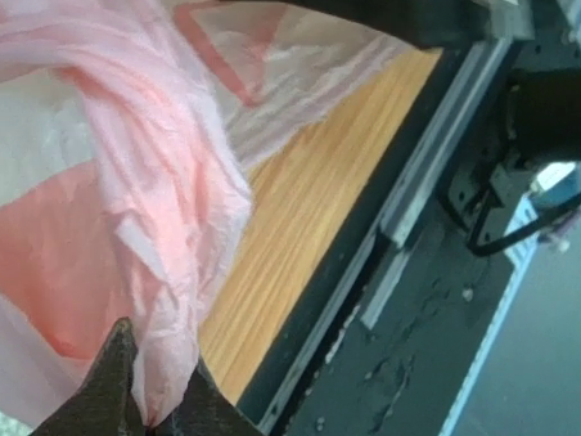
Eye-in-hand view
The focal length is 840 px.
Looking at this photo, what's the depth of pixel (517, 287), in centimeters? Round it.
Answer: Roughly 62 centimeters from the viewpoint.
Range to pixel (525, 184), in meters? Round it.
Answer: Its depth is about 0.61 meters.
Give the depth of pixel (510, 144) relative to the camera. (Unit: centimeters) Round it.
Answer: Estimated at 60 centimeters.
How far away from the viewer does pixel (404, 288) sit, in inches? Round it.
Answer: It's roughly 21 inches from the lens.
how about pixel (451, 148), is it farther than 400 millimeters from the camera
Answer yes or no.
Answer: Yes
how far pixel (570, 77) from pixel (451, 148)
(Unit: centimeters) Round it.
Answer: Estimated: 9 centimeters.
